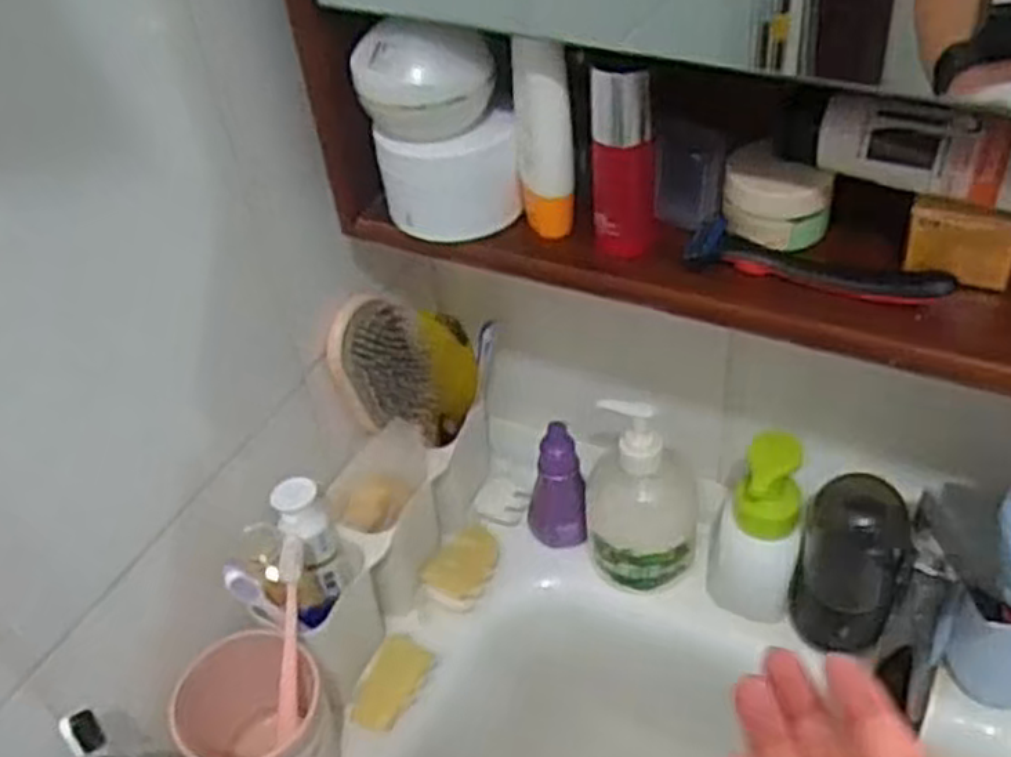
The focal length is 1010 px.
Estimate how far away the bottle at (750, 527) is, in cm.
70.5
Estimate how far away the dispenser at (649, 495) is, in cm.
72.5
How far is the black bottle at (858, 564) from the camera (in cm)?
66.6
